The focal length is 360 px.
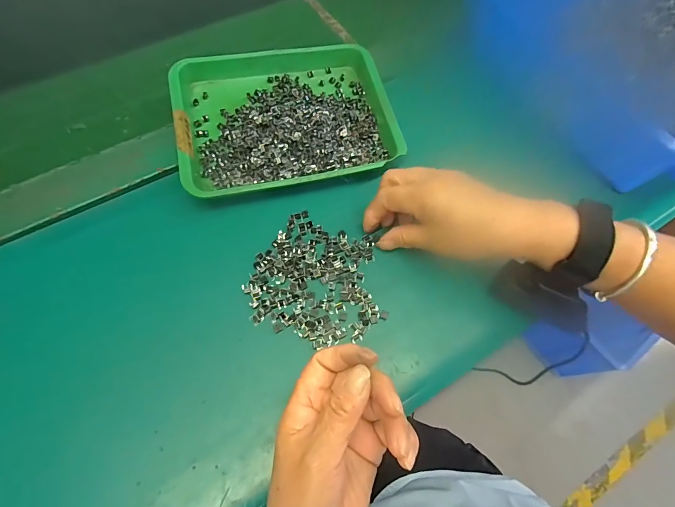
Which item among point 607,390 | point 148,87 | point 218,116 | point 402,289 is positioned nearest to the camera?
point 402,289

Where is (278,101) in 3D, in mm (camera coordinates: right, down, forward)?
(-63, -162, 379)

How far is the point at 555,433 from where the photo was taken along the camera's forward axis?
3.160 ft

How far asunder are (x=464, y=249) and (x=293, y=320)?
14.7 cm

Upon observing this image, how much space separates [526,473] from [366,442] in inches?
36.92

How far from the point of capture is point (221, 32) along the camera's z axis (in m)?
0.462

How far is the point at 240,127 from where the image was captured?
0.361 meters

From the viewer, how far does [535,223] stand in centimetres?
25.1

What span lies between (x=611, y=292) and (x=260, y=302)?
0.866 feet

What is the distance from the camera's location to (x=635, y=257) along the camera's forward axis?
0.789 ft

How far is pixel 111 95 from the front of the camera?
399 millimetres

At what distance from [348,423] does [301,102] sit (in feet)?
1.027

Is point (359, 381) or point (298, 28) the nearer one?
point (359, 381)

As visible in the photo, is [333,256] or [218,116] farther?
[218,116]

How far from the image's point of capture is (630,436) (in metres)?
0.951

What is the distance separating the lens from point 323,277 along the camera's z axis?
31.0 centimetres

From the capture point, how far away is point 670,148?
0.987ft

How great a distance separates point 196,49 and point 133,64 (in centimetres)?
7.6

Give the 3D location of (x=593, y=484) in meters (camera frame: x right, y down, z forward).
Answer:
(0.655, 0.590, 0.912)

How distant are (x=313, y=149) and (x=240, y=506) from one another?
0.964 feet

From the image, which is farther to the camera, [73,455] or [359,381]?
[73,455]

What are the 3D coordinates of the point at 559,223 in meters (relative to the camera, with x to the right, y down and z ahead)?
(0.154, -0.021, 0.247)

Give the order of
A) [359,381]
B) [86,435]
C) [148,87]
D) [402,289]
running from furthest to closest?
[86,435] > [148,87] > [402,289] > [359,381]
